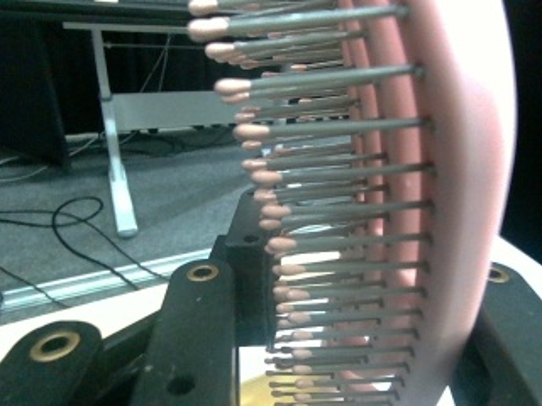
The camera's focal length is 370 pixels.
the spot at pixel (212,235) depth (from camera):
1405 mm
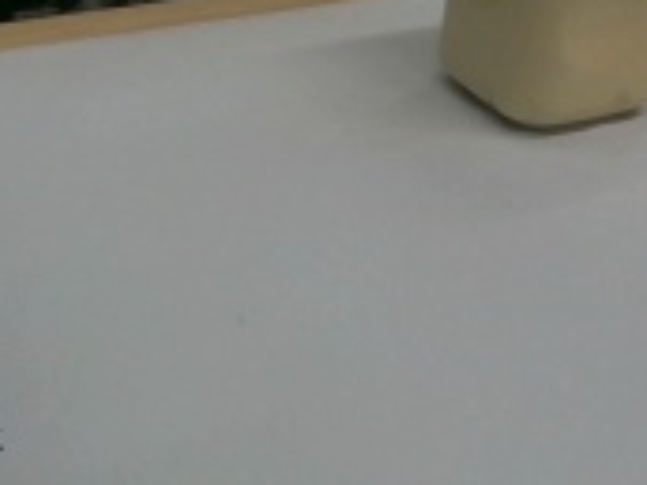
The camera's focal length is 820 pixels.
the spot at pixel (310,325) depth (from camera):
248 mm
